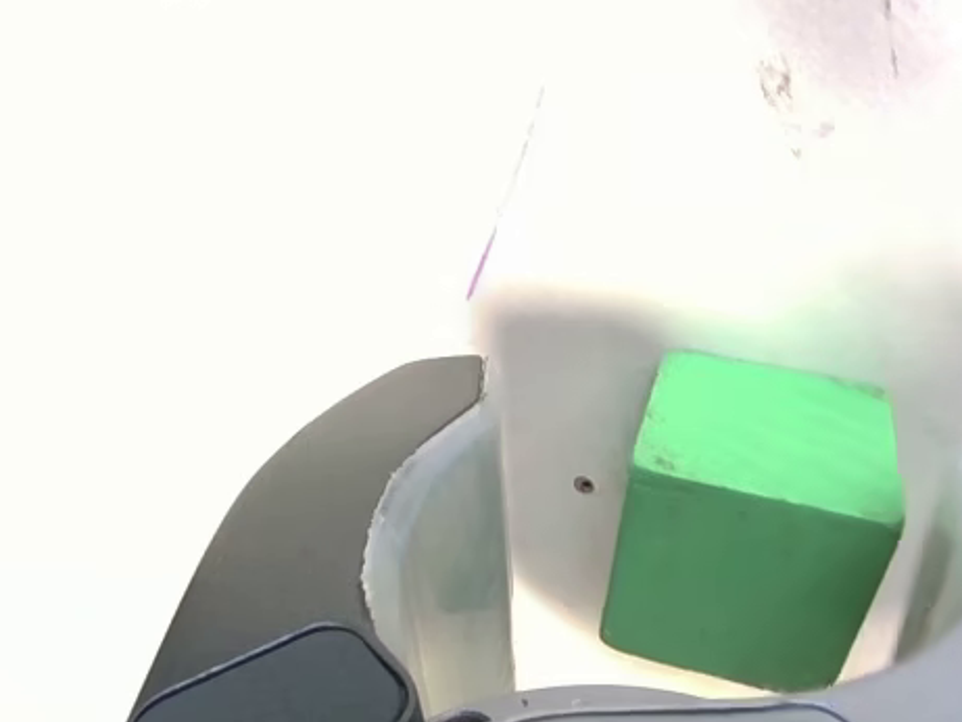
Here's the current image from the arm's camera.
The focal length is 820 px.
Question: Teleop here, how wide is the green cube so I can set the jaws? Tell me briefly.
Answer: The green cube: about 0.040 m.

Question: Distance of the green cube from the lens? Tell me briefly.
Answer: Estimated at 0.124 m.

